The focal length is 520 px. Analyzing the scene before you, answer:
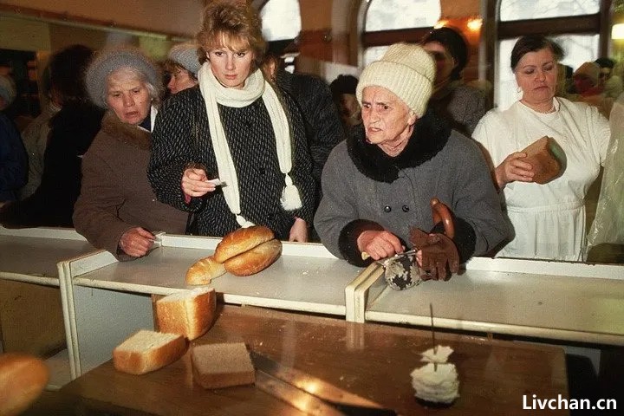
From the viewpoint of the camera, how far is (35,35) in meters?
5.72

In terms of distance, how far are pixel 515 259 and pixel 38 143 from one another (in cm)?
321

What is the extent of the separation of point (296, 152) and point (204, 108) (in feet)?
1.60

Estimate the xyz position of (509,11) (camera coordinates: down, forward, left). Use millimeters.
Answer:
(-2875, 7617, -2888)

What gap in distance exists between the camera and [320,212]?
2.11m

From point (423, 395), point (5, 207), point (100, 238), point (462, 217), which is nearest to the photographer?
point (423, 395)

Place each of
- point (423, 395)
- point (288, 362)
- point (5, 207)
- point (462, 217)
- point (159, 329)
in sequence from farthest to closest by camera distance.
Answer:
1. point (5, 207)
2. point (462, 217)
3. point (159, 329)
4. point (288, 362)
5. point (423, 395)

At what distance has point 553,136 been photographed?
7.72 feet

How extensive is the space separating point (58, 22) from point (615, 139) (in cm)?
591

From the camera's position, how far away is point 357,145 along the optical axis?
2.03 m

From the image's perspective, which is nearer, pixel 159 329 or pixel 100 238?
pixel 159 329

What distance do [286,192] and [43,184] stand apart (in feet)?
4.64

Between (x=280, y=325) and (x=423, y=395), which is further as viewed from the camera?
(x=280, y=325)

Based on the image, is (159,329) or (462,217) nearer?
(159,329)

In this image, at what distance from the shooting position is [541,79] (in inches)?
93.2

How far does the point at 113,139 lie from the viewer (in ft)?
8.24

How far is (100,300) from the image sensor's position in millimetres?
2238

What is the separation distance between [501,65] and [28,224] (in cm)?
672

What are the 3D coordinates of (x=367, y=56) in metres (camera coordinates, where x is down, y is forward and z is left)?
(-2.50, 8.60, -0.92)

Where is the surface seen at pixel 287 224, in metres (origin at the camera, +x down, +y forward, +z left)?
(0.08, 2.52, 0.12)

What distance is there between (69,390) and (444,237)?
1.17m

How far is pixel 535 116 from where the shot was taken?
7.86 feet

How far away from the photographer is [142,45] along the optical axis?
288 inches
